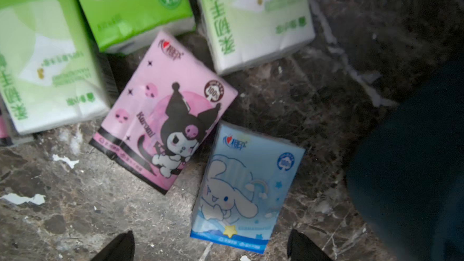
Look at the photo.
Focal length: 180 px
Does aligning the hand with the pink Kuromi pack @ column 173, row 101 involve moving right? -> no
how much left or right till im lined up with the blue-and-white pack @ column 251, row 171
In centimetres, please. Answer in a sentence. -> The lateral move that lines the hand up with the blue-and-white pack @ column 251, row 171 is 2.3 centimetres to the right.
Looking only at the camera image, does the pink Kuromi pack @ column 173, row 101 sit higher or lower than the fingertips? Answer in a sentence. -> In the camera image, the pink Kuromi pack @ column 173, row 101 appears higher than the fingertips.
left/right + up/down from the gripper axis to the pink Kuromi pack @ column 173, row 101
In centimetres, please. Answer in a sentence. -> The sideways and vertical offset from the gripper's axis to the pink Kuromi pack @ column 173, row 101 is 2.0 centimetres to the left and 6.2 centimetres up.
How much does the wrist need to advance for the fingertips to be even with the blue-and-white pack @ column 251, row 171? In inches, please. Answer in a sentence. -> The forward offset of the blue-and-white pack @ column 251, row 171 from the gripper's fingertips along the gripper's axis is 0.7 inches.
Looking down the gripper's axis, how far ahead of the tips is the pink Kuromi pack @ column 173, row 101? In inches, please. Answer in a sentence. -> To be level with the pink Kuromi pack @ column 173, row 101, the gripper must still advance 1.2 inches.
